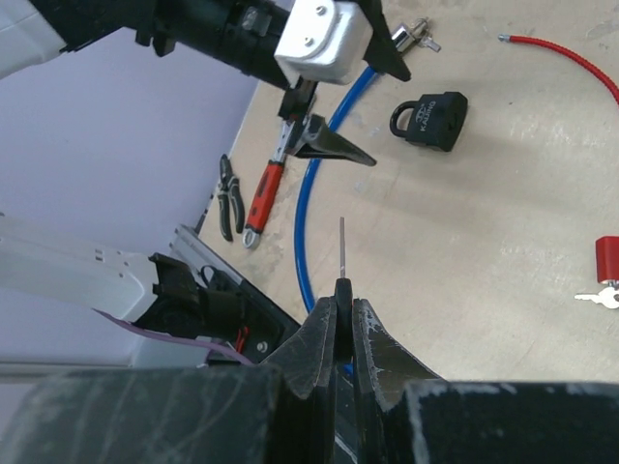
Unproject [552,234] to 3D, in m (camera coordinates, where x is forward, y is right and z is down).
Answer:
(0.316, 0.194, 0.002)

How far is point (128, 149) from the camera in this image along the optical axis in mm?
732

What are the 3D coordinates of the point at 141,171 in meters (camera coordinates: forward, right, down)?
(0.755, -0.286, -0.104)

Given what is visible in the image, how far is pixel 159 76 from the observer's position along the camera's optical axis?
0.724 metres

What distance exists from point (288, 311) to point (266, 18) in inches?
13.38

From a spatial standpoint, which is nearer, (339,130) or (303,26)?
(303,26)

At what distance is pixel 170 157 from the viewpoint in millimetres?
775

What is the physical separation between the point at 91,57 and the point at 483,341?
2.214 feet

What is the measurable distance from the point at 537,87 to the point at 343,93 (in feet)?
0.865

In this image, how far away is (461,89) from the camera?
0.418 meters

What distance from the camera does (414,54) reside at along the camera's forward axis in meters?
0.480

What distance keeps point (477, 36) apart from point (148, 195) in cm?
59.4

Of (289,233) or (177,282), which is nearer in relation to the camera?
(177,282)

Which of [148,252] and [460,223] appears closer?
[460,223]

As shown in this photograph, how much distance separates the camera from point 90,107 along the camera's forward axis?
684 mm

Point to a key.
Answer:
[341, 246]

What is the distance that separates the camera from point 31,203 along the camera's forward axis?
68.1 centimetres

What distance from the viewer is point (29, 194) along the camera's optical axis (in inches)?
26.66
